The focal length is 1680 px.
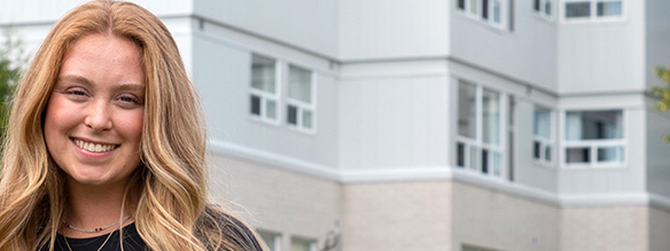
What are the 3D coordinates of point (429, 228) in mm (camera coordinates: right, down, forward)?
(1749, 1916, 31286)

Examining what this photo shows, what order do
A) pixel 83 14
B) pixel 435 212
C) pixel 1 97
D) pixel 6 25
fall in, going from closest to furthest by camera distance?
pixel 83 14
pixel 1 97
pixel 6 25
pixel 435 212

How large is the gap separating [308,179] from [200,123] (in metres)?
26.0

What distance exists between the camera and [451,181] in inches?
1232

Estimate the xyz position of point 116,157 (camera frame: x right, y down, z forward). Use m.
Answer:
(-0.54, 0.08, 4.10)

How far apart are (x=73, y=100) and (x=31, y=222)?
36cm

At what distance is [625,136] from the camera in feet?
118

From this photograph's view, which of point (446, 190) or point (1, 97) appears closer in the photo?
point (1, 97)

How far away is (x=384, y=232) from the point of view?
3139cm

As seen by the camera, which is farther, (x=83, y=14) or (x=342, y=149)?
(x=342, y=149)

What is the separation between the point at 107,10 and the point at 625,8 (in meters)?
32.5

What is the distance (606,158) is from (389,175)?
672cm

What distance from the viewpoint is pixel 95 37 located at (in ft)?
13.3

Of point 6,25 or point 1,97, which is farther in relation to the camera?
point 6,25

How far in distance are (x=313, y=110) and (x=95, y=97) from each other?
87.1 ft

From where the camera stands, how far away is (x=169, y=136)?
4.08m

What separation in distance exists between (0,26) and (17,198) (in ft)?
76.6

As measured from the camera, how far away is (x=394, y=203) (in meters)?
31.4

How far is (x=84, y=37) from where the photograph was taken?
13.3 ft

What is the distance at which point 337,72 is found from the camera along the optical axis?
31551 millimetres

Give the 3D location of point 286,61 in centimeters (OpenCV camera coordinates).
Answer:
(-86, -113, 2957)

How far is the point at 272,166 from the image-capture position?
29.0 metres

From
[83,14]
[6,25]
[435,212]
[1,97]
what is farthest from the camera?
[435,212]
